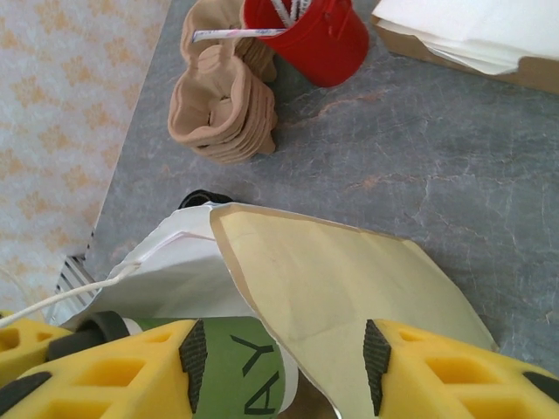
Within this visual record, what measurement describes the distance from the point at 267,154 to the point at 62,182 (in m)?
0.514

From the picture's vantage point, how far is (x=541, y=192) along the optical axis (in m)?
0.282

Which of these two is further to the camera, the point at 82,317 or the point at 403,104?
the point at 403,104

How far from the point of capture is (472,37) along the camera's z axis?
11.42 inches

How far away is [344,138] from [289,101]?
0.105 meters

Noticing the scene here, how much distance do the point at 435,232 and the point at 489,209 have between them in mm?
50

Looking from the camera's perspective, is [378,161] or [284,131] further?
[284,131]

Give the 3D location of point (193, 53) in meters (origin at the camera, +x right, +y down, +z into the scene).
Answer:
(-0.113, -0.193, 0.428)

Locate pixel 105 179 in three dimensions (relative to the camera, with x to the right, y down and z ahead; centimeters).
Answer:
(-41.0, -6.3, 78.4)

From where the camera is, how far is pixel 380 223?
359 mm

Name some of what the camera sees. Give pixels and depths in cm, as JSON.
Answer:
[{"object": "red cup", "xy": [314, 36], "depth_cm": 33.6}]

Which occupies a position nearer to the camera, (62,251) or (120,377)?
(120,377)

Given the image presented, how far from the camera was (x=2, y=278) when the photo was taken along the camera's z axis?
0.695 m

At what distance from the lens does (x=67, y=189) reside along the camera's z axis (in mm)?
732

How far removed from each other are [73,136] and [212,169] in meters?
0.385

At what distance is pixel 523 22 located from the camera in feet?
0.878

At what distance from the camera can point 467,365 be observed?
0.225 ft

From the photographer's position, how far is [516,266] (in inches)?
11.18
